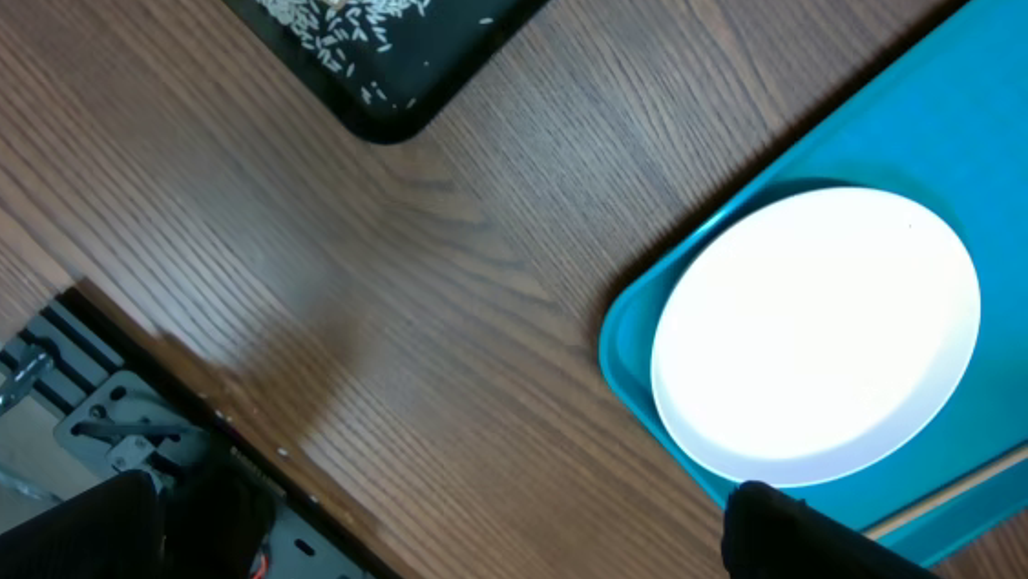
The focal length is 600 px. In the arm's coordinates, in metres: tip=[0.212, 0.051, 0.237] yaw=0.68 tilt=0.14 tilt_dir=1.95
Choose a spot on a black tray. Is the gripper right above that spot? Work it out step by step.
Black tray: pixel (440, 39)
Going straight down, the gripper lands at: (426, 216)
Offset right in the picture ≈ 0.007 m
Offset up in the picture ≈ 0.092 m
Picture right, in the arm's axes = (cos(yaw), sin(yaw)) = (cos(0.68), sin(0.68)) = (0.778, 0.629)
Picture up, in the arm's axes = (-sin(yaw), cos(yaw)) = (-0.629, 0.778)
Move = offset right × picture right + offset up × picture up = 0.007 × (0.778, 0.629) + 0.092 × (-0.629, 0.778) = (-0.052, 0.076) m
Target = tip + move = (0.212, 0.051) + (-0.052, 0.076) = (0.160, 0.127) m
Distance to move = √((-0.052)² + 0.076²) = 0.092 m
Lined up (within 0.02 m)? 0.092 ≥ 0.02, so no
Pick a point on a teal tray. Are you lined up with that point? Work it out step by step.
Teal tray: pixel (924, 139)
Going straight down, the gripper lands at: (426, 216)
Offset right in the picture ≈ 0.272 m
Offset up in the picture ≈ 0.046 m
Picture right, in the arm's axes = (cos(yaw), sin(yaw)) = (cos(0.68), sin(0.68)) = (0.778, 0.629)
Picture up, in the arm's axes = (-sin(yaw), cos(yaw)) = (-0.629, 0.778)
Move = offset right × picture right + offset up × picture up = 0.272 × (0.778, 0.629) + 0.046 × (-0.629, 0.778) = (0.183, 0.207) m
Target = tip + move = (0.212, 0.051) + (0.183, 0.207) = (0.395, 0.258) m
Distance to move = √(0.183² + 0.207²) = 0.276 m
Lined up (within 0.02 m)? 0.276 ≥ 0.02, so no
